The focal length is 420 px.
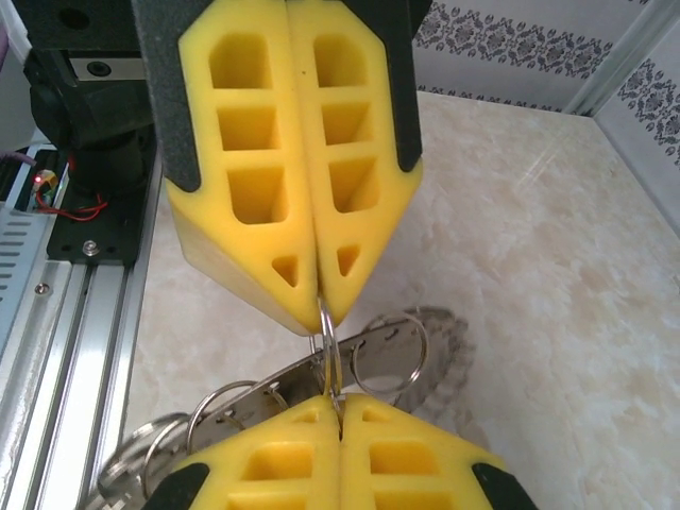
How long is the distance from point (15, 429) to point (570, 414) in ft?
1.491

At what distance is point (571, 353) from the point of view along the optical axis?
0.434 meters

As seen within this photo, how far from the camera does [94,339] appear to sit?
32.8 centimetres

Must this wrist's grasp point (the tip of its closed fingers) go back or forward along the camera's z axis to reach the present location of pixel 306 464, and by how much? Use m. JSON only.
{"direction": "back", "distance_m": 0.022}

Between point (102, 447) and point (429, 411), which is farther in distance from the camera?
point (429, 411)

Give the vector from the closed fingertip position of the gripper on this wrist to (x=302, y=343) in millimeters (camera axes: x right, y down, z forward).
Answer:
(-34, 39, 275)

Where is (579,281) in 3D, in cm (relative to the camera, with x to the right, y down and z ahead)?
(28.9, 2.6, 50.0)

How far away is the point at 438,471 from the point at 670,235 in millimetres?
714

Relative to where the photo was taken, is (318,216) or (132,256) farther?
(132,256)

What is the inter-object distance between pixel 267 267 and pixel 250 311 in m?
0.306

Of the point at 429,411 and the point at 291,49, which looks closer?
the point at 291,49

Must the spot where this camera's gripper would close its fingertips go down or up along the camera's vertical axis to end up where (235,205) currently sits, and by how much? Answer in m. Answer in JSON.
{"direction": "up", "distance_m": 0.046}

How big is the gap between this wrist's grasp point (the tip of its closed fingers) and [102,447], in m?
0.272

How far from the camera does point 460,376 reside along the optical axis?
0.388 m

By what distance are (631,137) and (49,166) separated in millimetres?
867

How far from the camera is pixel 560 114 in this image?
736 millimetres

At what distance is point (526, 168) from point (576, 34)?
11.27 inches

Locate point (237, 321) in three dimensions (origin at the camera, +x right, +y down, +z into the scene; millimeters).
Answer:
(-90, 54, 366)

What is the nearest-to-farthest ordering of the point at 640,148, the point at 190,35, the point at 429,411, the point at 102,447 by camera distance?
the point at 190,35 < the point at 102,447 < the point at 429,411 < the point at 640,148

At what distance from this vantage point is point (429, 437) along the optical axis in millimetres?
71

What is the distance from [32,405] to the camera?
0.293m

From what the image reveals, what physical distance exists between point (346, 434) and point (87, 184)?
39.3 cm

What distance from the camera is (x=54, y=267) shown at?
1.161 feet

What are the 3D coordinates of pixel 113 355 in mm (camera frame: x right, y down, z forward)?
(-178, 75, 325)

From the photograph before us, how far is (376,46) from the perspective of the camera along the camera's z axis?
0.085m

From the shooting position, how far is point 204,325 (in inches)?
14.04

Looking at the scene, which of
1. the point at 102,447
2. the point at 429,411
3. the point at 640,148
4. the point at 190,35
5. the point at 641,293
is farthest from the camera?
the point at 640,148
